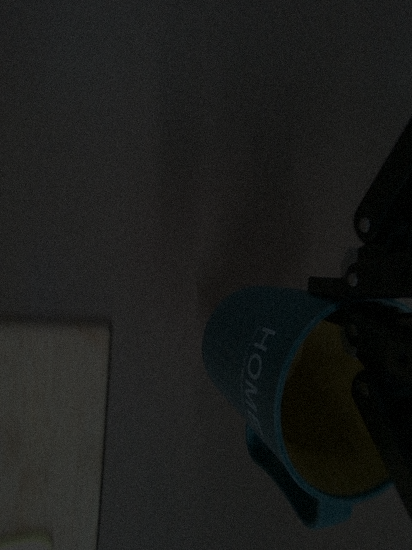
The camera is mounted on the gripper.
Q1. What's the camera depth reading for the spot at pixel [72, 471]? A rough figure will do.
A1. I'd estimate 0.25 m.

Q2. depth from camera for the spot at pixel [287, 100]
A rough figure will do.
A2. 0.29 m.

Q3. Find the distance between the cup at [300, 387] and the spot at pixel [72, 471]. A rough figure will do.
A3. The distance is about 0.18 m.

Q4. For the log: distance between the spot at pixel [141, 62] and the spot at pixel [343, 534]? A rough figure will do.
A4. Straight line: 0.47 m.

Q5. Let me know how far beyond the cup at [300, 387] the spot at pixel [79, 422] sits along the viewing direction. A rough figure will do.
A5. 0.04 m behind.

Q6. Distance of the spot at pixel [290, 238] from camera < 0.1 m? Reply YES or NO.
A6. NO.

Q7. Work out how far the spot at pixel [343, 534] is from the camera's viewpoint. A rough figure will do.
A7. Somewhere near 0.33 m.

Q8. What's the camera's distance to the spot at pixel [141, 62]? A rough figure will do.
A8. 0.26 m or so.

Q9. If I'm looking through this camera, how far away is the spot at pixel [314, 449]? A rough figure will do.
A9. Somewhere near 0.16 m.

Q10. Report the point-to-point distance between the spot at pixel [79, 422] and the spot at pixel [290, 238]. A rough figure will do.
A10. It comes to 0.23 m.

